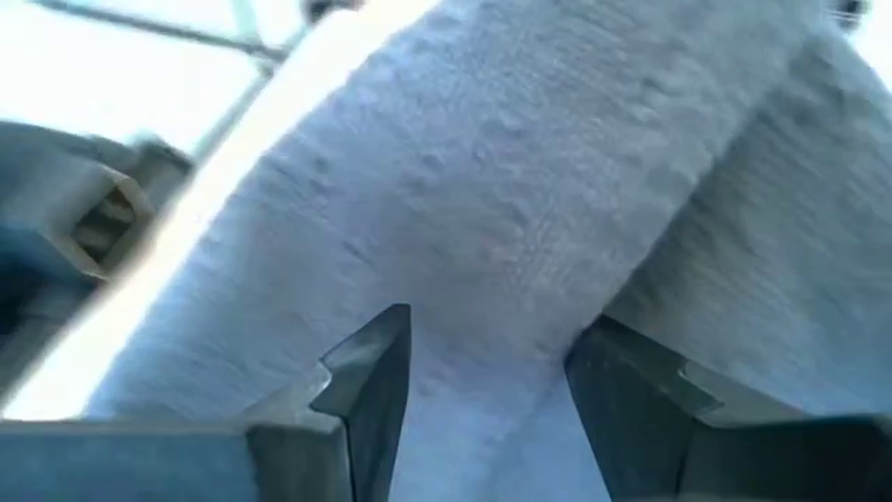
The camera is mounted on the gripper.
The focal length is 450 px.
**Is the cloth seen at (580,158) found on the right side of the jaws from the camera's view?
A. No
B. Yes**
B

